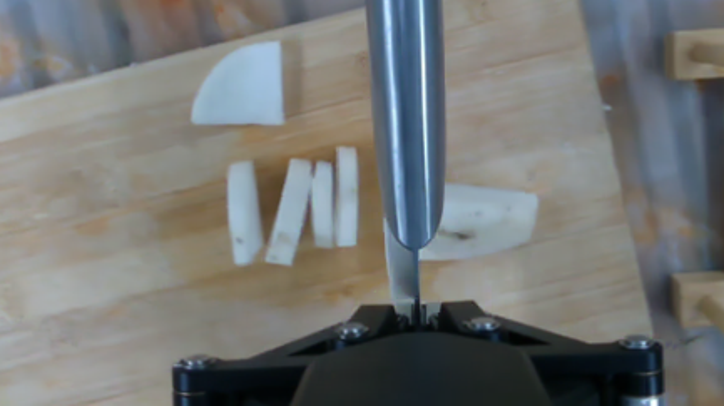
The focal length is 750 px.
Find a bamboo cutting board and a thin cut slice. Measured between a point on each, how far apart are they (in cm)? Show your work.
Bamboo cutting board: at (62, 279), depth ≈ 33.8 cm
Thin cut slice: at (241, 91), depth ≈ 32.2 cm
Gap in the image plane ≈ 11.8 cm
Depth gap = 33.8 - 32.2 = 1.6 cm
Total distance = √(gap in the image plane² + depth gap²) = √(11.8² + 1.6²) = 11.9 cm
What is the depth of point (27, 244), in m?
0.336
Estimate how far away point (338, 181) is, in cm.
31.6
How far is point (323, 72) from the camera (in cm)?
32.9
